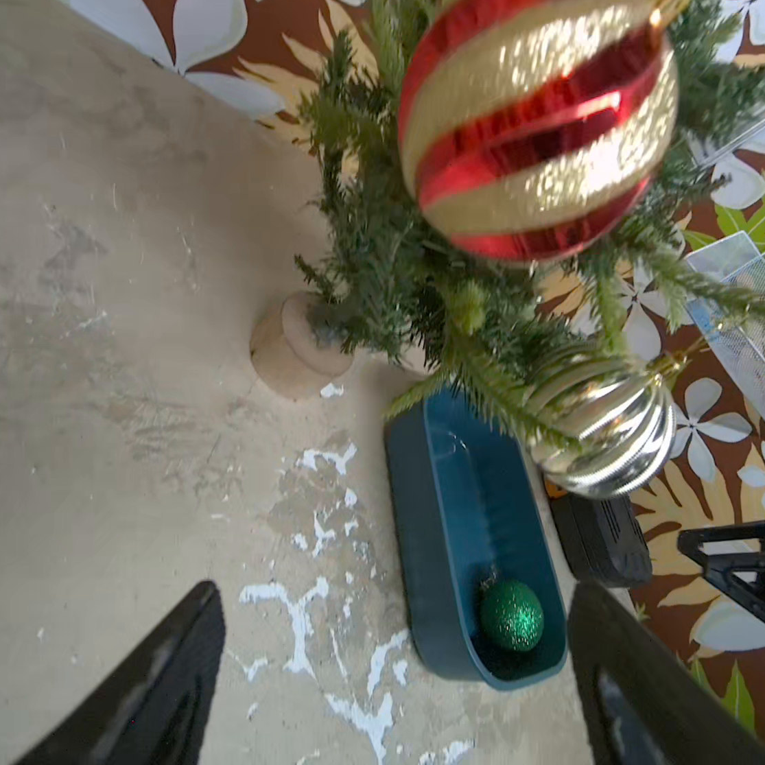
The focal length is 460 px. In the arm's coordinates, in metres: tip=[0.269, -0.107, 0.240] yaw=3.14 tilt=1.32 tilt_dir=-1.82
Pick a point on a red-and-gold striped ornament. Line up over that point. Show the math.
Red-and-gold striped ornament: pixel (536, 114)
Where the gripper would land: (58, 720)
Gap right in the picture ≈ -0.017 m (measured parallel to the ground, though from here the point appears right of the landing spot)
Gap up in the picture ≈ 0.086 m
Picture right, in the arm's axes = (cos(yaw), sin(yaw)) = (cos(3.14), sin(3.14)) = (-1.000, 0.002)
Picture up, in the arm's axes = (-sin(yaw), cos(yaw)) = (-0.002, -1.000)
Move = gap right · picture right + gap up · picture up = -0.017 · (-1.000, 0.002) + 0.086 · (-0.002, -1.000) = (0.017, -0.086) m
New position = tip + move = (0.269, -0.107) + (0.017, -0.086) = (0.286, -0.193) m
Length of the move = √(0.017² + (-0.086)²) = 0.088 m
Already lined up (within 0.02 m)? 0.088 ≥ 0.02, so no
